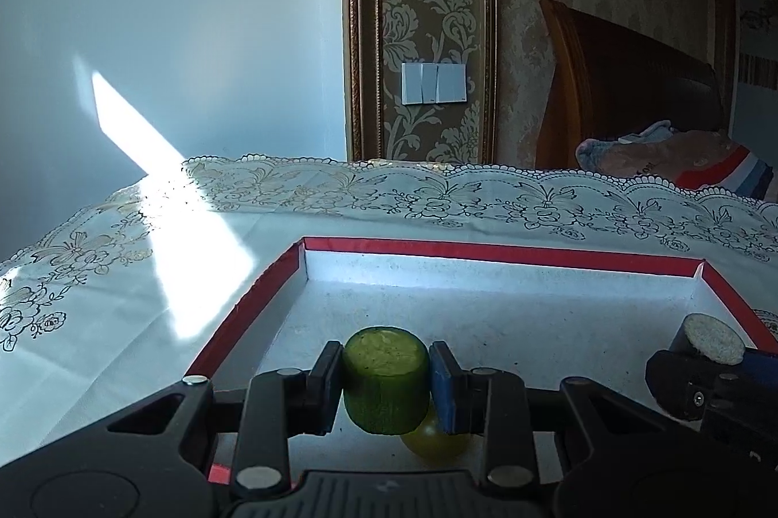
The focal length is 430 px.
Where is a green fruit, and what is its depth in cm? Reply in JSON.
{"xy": [385, 362], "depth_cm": 13.8}
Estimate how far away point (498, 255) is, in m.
0.293
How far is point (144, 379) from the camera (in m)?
0.214
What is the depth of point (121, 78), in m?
0.625
